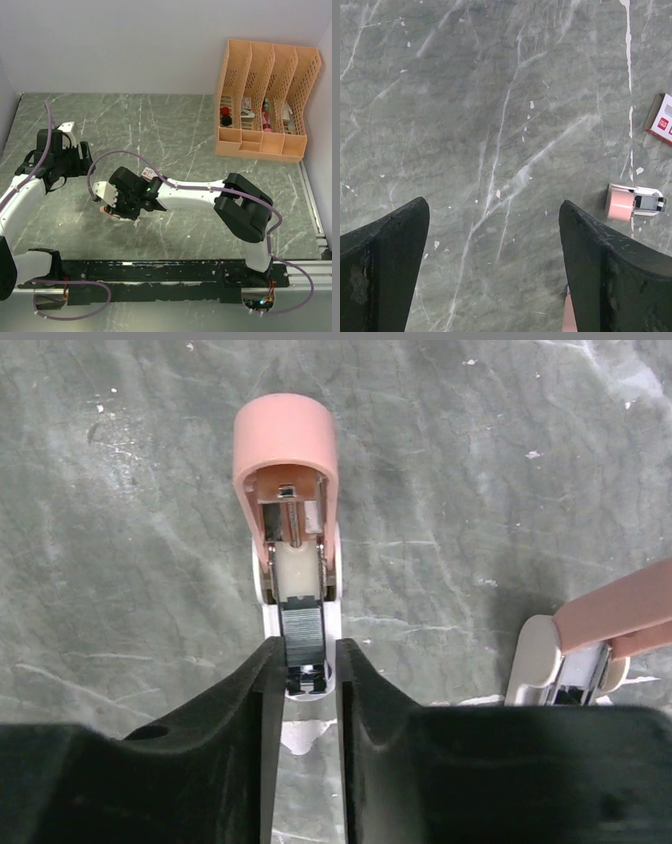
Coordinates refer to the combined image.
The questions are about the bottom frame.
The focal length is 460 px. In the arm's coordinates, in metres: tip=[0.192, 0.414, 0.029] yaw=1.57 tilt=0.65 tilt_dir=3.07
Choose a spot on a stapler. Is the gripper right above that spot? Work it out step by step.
Stapler: at (283, 455)
Spot straight below the gripper: (310, 644)
Error right in the image ≈ -0.005 m
Error up in the image ≈ 0.057 m
Image right, in the arm's axes = (cos(yaw), sin(yaw)) = (cos(1.57), sin(1.57)) = (0.001, 1.000)
Image up, in the arm's axes = (-sin(yaw), cos(yaw)) = (-1.000, 0.001)
Move = error right × image right + error up × image up = -0.005 × (0.001, 1.000) + 0.057 × (-1.000, 0.001) = (-0.057, -0.005) m
Goal = tip + move = (0.192, 0.414) + (-0.057, -0.005) = (0.135, 0.409) m
Length of the move = √((-0.057)² + (-0.005)²) = 0.057 m
Lined up (within 0.02 m)? 0.057 ≥ 0.02, so no
